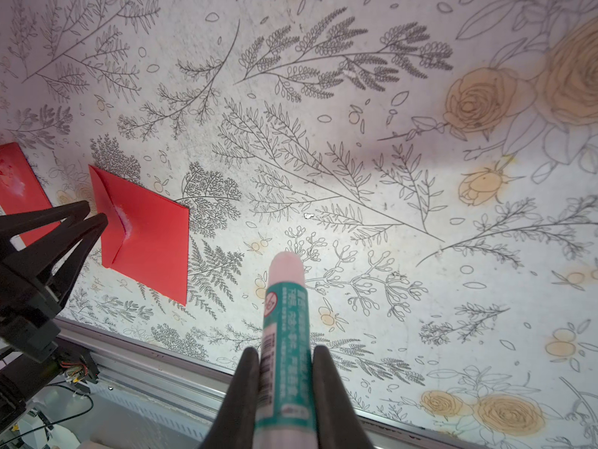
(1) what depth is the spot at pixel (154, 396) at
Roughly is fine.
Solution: approx. 13in
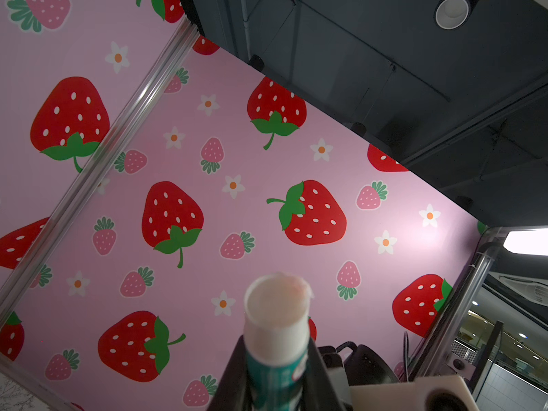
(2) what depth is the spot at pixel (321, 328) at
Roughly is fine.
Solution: approx. 23in
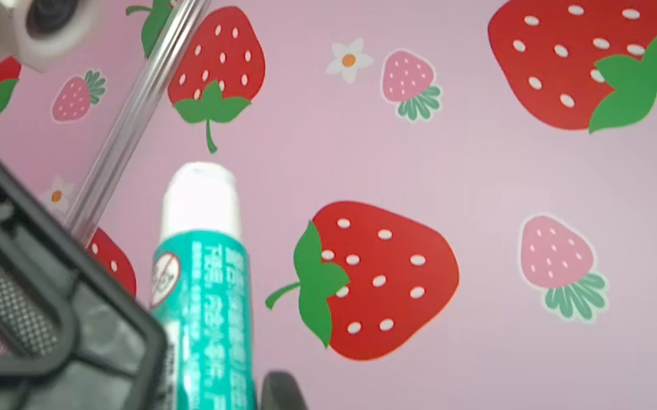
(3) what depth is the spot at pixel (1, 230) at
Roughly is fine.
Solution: approx. 4in
